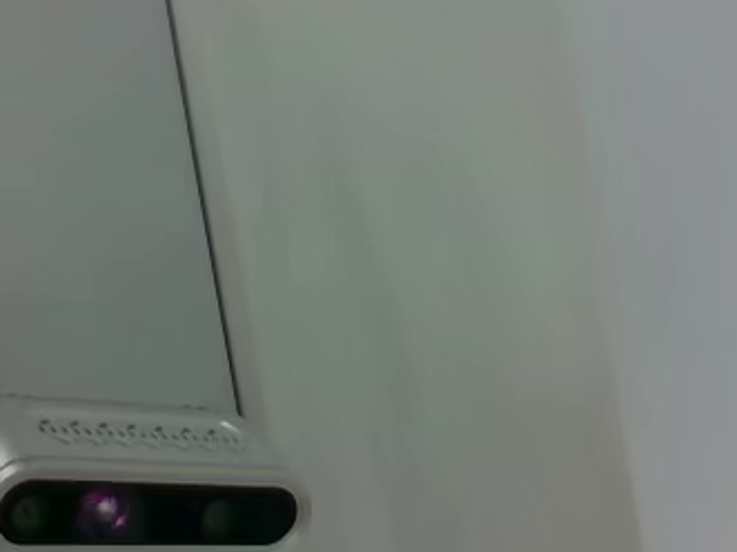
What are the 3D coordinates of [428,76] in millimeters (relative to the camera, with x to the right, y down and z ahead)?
(56, -186, 1262)

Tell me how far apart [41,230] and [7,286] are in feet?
0.30

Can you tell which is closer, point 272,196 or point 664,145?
point 664,145

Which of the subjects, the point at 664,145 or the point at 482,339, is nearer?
the point at 664,145

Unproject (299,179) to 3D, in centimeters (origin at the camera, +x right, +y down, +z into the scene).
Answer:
(-8.1, -11.5, 158.9)

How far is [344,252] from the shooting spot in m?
1.50

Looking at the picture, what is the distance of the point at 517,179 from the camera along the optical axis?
1137mm

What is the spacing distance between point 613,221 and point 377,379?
2.230 ft

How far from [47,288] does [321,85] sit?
58.8 centimetres

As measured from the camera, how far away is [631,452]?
32.85 inches

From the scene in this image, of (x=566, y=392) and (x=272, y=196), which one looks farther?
(x=272, y=196)

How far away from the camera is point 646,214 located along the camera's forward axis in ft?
2.55

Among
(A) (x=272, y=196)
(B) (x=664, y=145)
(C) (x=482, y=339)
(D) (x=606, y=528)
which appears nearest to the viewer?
(B) (x=664, y=145)

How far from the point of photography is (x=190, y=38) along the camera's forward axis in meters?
1.90

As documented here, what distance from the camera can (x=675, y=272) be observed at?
2.490ft

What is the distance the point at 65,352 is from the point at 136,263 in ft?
0.52

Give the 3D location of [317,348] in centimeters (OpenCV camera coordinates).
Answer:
(-6.1, 8.7, 160.8)

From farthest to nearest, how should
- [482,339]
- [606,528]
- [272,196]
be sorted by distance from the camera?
[272,196] > [482,339] > [606,528]

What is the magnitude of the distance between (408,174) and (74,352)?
2.406ft

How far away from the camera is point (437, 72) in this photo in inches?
49.10

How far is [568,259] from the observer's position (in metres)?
1.08

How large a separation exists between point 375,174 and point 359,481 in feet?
1.23

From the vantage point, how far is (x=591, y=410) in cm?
108.1
